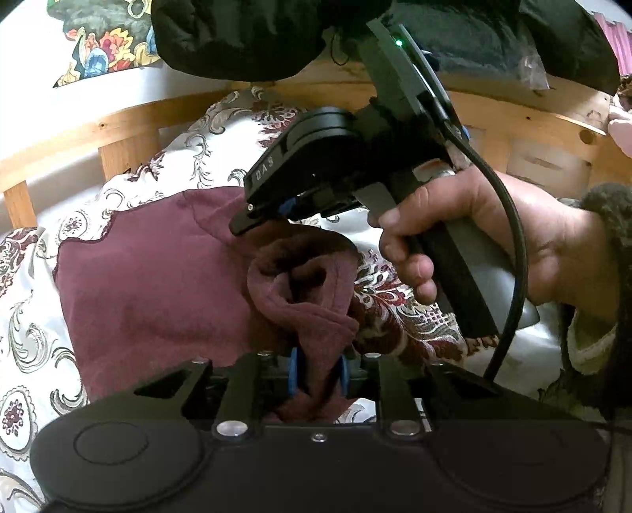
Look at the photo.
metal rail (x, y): metal rail not found
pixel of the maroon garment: (x=157, y=284)
